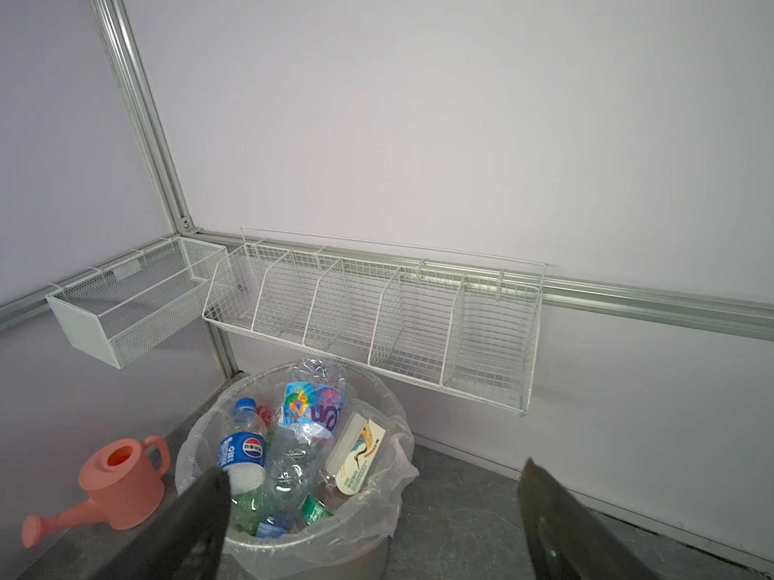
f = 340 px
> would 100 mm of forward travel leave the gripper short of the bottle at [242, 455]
yes
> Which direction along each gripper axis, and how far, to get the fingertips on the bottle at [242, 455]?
159 mm to the left / 261 mm down / 225 mm forward
